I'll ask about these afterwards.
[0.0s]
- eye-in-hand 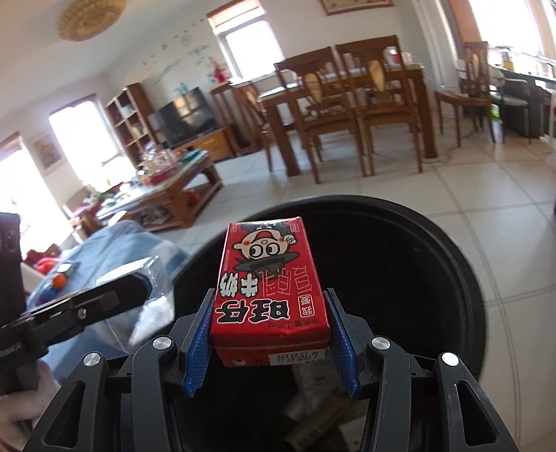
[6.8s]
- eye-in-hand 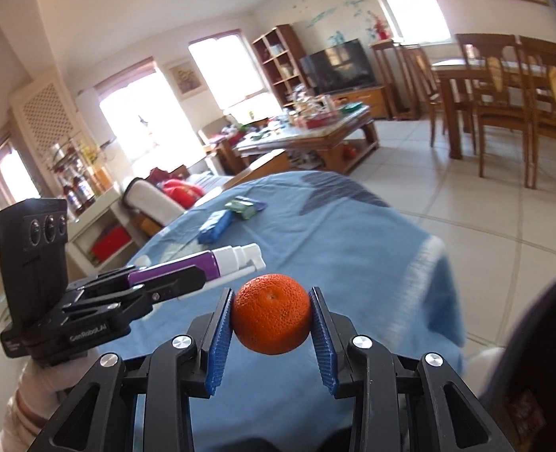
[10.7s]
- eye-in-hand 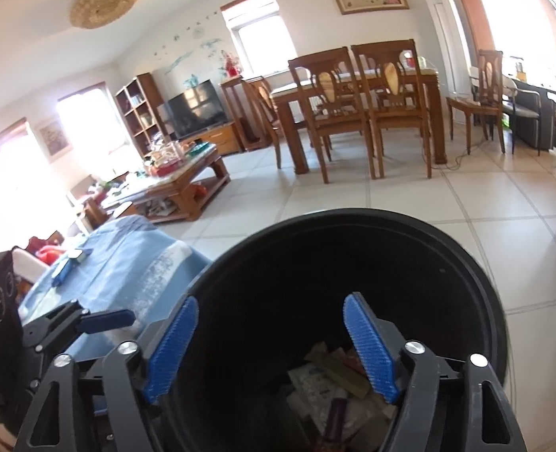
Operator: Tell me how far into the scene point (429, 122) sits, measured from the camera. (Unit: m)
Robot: 1.63
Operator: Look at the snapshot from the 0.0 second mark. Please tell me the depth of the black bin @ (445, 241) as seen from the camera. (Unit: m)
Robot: 0.16
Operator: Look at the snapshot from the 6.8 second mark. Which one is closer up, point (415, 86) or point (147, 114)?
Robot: point (415, 86)
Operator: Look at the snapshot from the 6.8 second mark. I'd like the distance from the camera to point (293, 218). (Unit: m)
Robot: 0.41
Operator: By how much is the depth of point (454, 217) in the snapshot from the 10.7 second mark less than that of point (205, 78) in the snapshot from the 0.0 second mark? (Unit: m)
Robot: 2.25
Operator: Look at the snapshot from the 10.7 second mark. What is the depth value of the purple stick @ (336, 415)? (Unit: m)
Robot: 0.29
